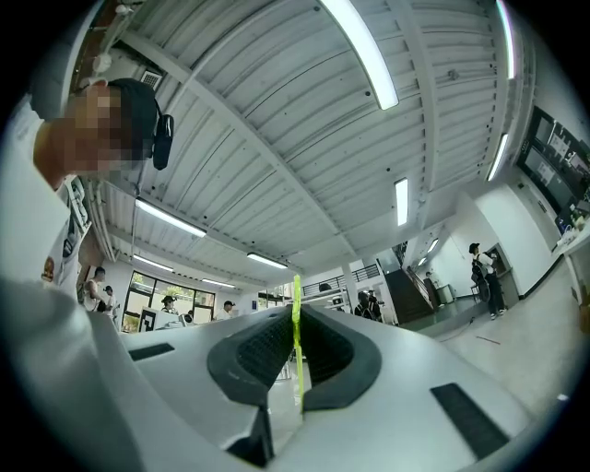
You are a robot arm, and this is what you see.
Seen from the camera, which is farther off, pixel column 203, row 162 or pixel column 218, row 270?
pixel column 218, row 270

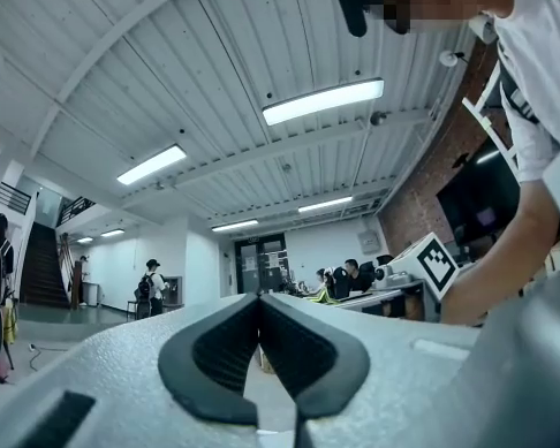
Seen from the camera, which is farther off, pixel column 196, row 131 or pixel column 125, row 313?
pixel column 125, row 313

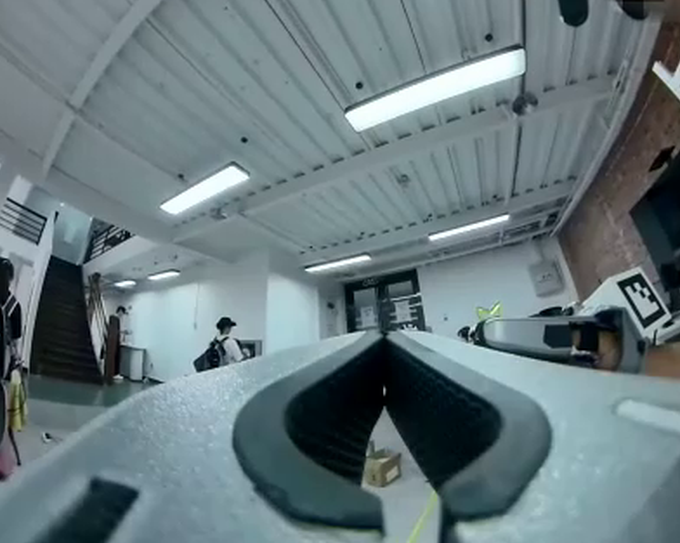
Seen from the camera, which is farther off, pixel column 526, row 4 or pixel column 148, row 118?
pixel column 148, row 118

